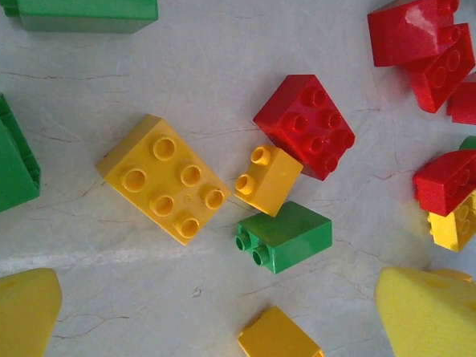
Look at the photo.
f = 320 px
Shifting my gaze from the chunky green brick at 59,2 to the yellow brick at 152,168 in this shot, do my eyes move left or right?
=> Right.
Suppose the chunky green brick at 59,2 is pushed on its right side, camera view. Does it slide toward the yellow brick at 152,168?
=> No.
